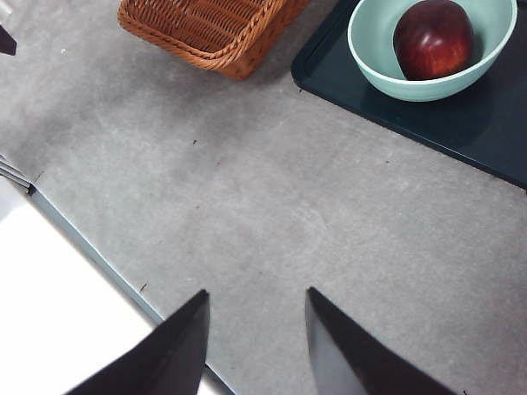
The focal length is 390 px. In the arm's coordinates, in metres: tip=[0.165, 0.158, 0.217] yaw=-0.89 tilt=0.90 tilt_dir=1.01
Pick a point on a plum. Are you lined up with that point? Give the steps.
Plum: at (432, 37)
Spot straight below the gripper: (357, 361)
Error right in the image ≈ 0.091 m
Error up in the image ≈ 0.221 m
Image right, in the arm's axes = (cos(yaw), sin(yaw)) = (cos(-0.89), sin(-0.89)) = (0.629, -0.777)
Image up, in the arm's axes = (-sin(yaw), cos(yaw)) = (0.777, 0.629)
Move = error right × image right + error up × image up = 0.091 × (0.629, -0.777) + 0.221 × (0.777, 0.629) = (0.229, 0.068) m
Target = tip + move = (0.165, 0.158) + (0.229, 0.068) = (0.394, 0.226) m
Distance to move = √(0.229² + 0.068²) = 0.239 m
Lined up (within 0.02 m)? 0.239 ≥ 0.02, so no
